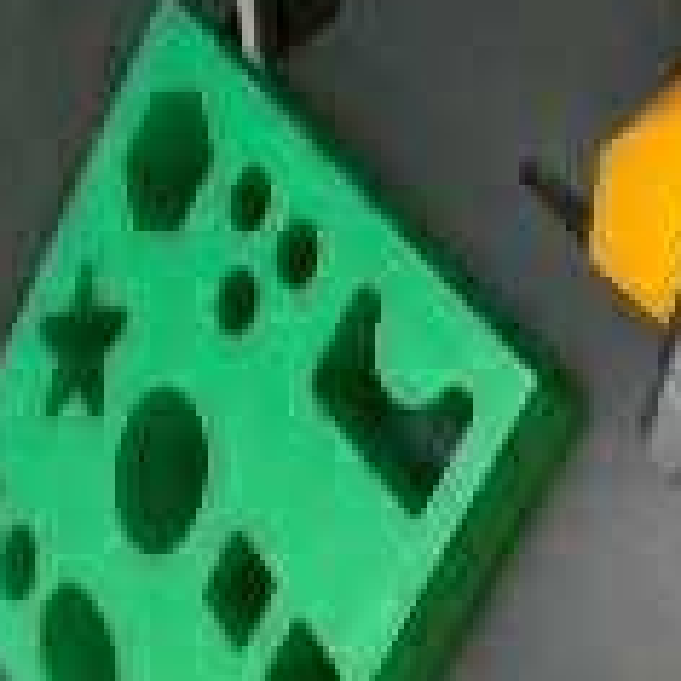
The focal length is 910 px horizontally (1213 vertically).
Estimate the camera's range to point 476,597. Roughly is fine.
The camera is 348 mm from point 476,597.
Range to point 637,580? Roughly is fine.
Around 315 mm.
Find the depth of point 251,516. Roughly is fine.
352 mm.
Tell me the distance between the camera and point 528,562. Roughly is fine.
That's 339 mm.
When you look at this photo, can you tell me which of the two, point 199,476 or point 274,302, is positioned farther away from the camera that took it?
Point 199,476 lies farther out.
